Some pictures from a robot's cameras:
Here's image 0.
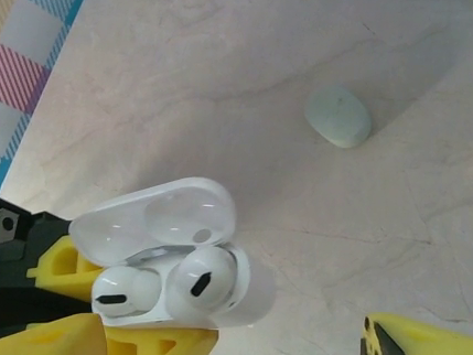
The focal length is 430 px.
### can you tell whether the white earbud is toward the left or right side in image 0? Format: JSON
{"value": "left"}

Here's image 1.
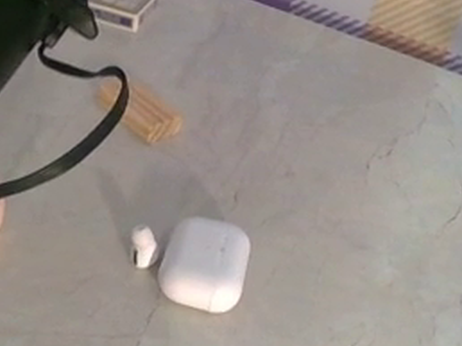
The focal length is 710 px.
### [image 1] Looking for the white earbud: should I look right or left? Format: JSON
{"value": "left"}

